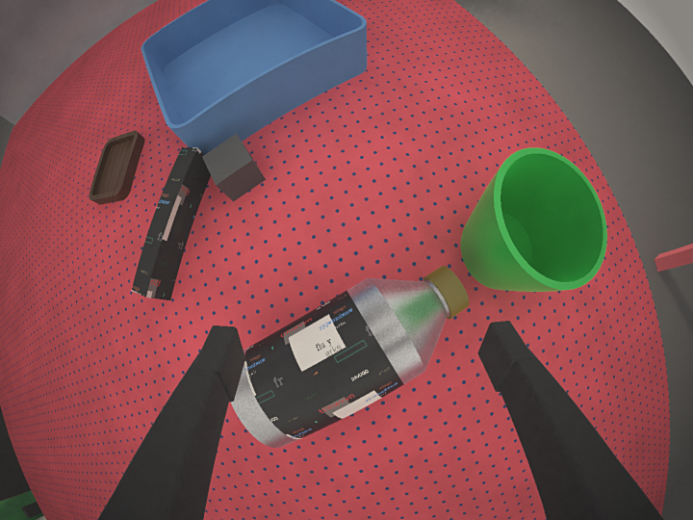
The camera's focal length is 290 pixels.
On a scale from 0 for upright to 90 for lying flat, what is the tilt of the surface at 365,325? 72°.
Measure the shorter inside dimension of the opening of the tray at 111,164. 5.0 cm.
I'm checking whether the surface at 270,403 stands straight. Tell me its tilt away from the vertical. 87°.
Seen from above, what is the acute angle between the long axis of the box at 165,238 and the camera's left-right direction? 76°.
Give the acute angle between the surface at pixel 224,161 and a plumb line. 90°.
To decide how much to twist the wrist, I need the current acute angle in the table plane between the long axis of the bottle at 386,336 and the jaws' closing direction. 30°.
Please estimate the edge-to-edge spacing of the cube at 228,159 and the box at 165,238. 0.8 cm.
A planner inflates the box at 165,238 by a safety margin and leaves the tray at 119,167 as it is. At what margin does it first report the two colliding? 8.2 cm.
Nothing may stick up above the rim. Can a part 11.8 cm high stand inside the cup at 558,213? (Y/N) N.
